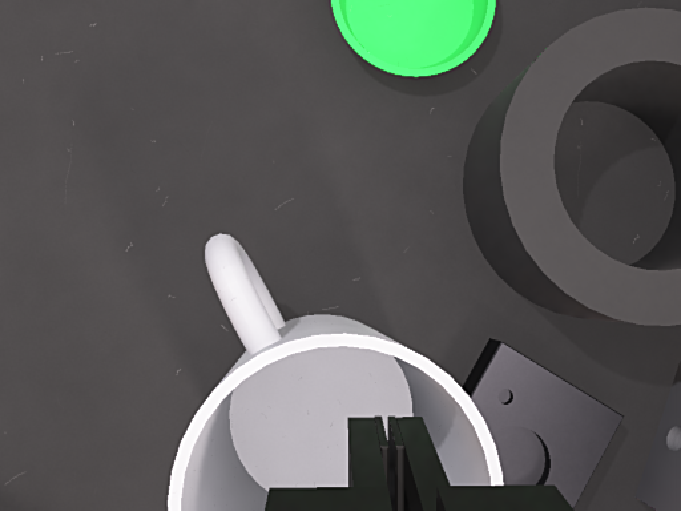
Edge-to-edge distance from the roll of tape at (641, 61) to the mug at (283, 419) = 54 millimeters
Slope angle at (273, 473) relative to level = 0 deg
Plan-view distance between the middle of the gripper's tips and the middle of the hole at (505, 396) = 66 millimeters
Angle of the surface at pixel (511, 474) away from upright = 90 deg
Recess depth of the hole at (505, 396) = 4 millimeters
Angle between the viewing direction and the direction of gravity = 5 deg
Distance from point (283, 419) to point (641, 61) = 192 millimeters
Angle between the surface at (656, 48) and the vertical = 90 deg
